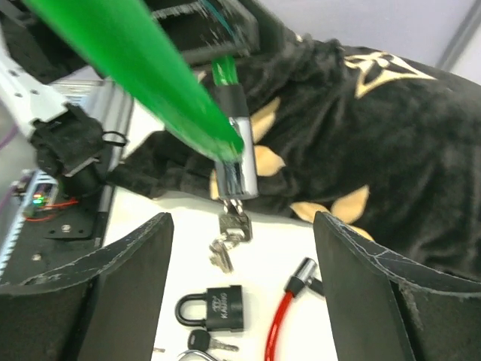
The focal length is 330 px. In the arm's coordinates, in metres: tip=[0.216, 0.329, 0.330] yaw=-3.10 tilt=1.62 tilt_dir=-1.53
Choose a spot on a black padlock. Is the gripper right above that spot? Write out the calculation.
Black padlock: at (223, 297)
Going straight down, the gripper lands: below the image
Error right in the image: about 0.009 m
Error up in the image: about 0.081 m
Image right, in the arm's axes = (cos(yaw), sin(yaw)) = (cos(-3.10), sin(-3.10)) = (-0.999, -0.042)
Image up, in the arm's axes = (-sin(yaw), cos(yaw)) = (0.042, -0.999)
Move = error right * image right + error up * image up = 0.009 * (-0.999, -0.042) + 0.081 * (0.042, -0.999) = (-0.006, -0.081) m
Target = tip + move = (0.216, 0.329) + (-0.006, -0.081) = (0.210, 0.248) m
Length of the move = sqrt((-0.006)^2 + (-0.081)^2) = 0.081 m
Lined up (within 0.02 m)? 0.081 >= 0.02, so no
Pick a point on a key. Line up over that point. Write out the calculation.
Key: at (201, 342)
Going straight down, the gripper lands: below the image
Error right in the image: about -0.015 m
Error up in the image: about 0.031 m
Image right, in the arm's axes = (cos(yaw), sin(yaw)) = (cos(-3.10), sin(-3.10)) = (-0.999, -0.042)
Image up, in the arm's axes = (-sin(yaw), cos(yaw)) = (0.042, -0.999)
Move = error right * image right + error up * image up = -0.015 * (-0.999, -0.042) + 0.031 * (0.042, -0.999) = (0.016, -0.030) m
Target = tip + move = (0.216, 0.329) + (0.016, -0.030) = (0.232, 0.299) m
Length of the move = sqrt(0.016^2 + (-0.030)^2) = 0.034 m
Lined up before the move (within 0.02 m)? 0.034 >= 0.02, so no
